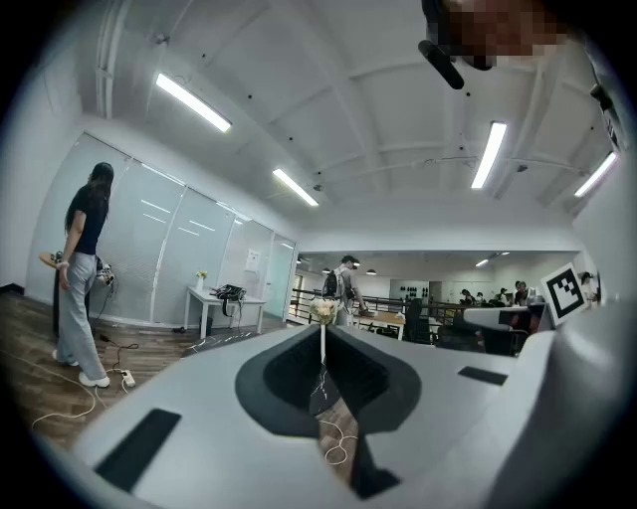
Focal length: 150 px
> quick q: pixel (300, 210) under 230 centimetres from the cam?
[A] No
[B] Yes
A
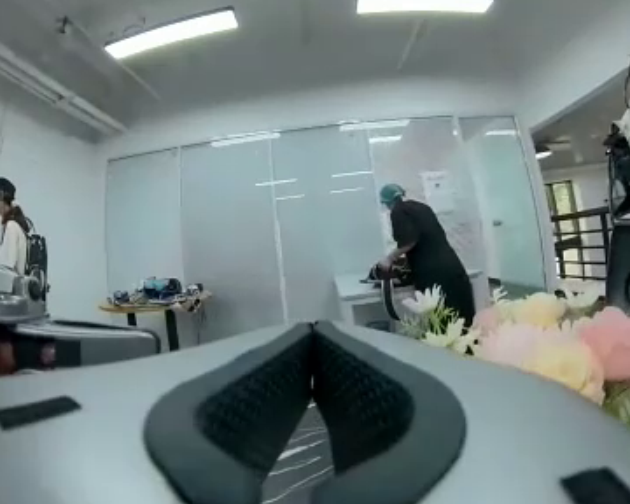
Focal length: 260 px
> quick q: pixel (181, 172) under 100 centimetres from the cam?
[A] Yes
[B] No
B
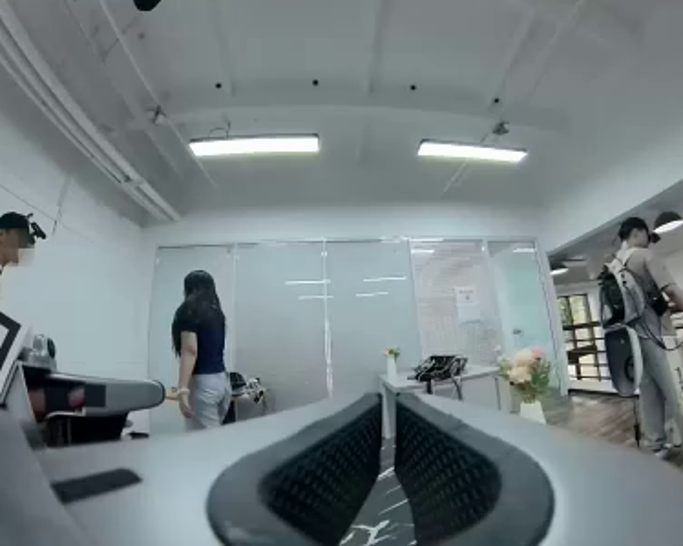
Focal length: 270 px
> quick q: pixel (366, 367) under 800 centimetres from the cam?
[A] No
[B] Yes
B
